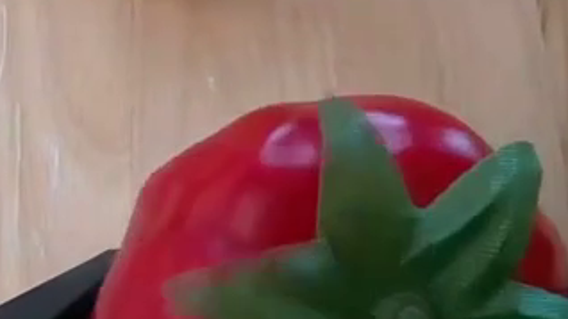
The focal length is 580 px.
range to the point at (258, 243) - 3 inches
estimated 3D distance, the point at (147, 159) to the glossy red tomato at (279, 252) - 3 inches
far object the glossy red tomato at (279, 252) vs the point at (174, 95) - the point at (174, 95)
the point at (458, 45) depth - 5 inches
distance camera to the point at (218, 246) - 3 inches
